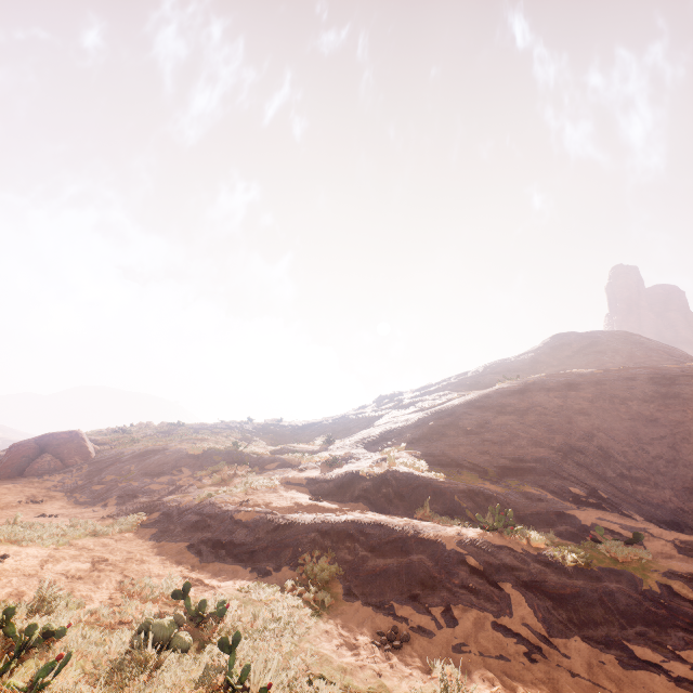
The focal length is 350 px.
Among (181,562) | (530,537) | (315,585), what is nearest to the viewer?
(315,585)

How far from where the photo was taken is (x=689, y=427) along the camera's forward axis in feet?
41.8

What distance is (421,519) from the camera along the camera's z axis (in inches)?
348

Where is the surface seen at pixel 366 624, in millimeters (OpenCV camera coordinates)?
(285, 3955, 4934)

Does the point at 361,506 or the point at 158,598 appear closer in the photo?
the point at 158,598

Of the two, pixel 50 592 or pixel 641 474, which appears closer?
pixel 50 592

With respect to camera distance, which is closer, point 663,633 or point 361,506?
point 663,633

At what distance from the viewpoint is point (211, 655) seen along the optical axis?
3842 millimetres

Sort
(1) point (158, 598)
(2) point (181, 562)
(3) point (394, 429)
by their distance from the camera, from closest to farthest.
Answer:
(1) point (158, 598) → (2) point (181, 562) → (3) point (394, 429)

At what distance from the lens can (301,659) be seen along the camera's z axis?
4125 mm

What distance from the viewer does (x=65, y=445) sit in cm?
1852

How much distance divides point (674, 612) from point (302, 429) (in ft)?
88.2

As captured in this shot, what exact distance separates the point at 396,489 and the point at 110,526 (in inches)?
320

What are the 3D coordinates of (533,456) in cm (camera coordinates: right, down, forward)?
(652, 384, 1209)

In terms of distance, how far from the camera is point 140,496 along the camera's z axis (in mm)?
12633

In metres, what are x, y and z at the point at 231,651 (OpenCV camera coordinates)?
(-1.21, 3.19, 3.63)

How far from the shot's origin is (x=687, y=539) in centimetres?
720

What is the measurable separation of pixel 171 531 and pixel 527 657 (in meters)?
8.43

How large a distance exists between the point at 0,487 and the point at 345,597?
16.9 m

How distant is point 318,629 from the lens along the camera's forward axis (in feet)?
15.6

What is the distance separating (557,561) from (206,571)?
6.52 meters

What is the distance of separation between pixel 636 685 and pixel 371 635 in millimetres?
3039

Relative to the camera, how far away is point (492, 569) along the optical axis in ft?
19.2
